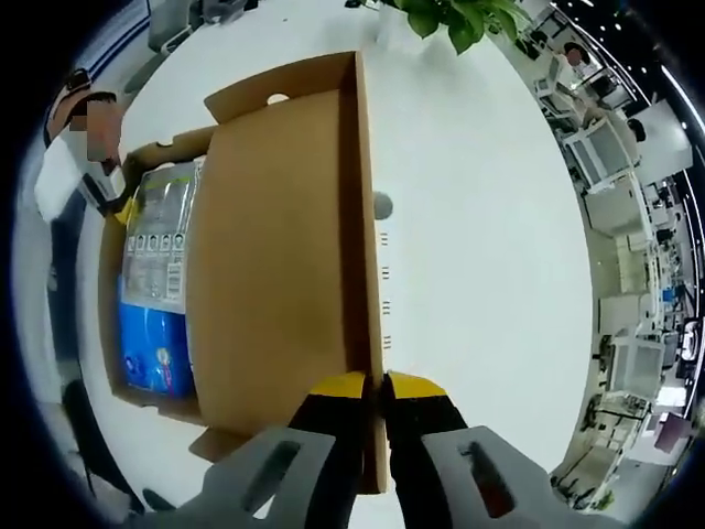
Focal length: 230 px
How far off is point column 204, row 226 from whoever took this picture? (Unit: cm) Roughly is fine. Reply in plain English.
The range from the camera to point column 204, row 226 is 15 cm.
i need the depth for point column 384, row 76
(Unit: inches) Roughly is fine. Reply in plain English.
Relative to the camera, point column 384, row 76 sits at a depth of 13 in.
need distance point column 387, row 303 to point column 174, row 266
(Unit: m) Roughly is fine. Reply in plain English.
The straight-line distance between point column 387, row 303 and point column 174, row 266 is 0.24 m.
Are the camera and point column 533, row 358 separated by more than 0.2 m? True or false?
true
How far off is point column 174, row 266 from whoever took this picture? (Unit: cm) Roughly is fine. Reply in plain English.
Point column 174, row 266 sits 17 cm from the camera.
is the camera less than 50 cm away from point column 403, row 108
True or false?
true
